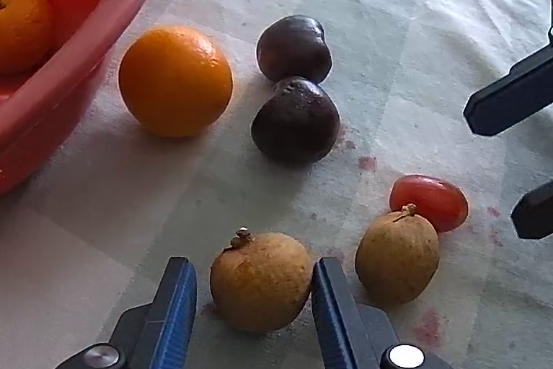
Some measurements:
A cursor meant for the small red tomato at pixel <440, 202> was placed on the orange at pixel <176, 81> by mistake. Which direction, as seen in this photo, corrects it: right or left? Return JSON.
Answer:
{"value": "right"}
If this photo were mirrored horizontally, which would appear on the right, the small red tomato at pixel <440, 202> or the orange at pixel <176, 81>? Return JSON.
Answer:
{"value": "the orange"}
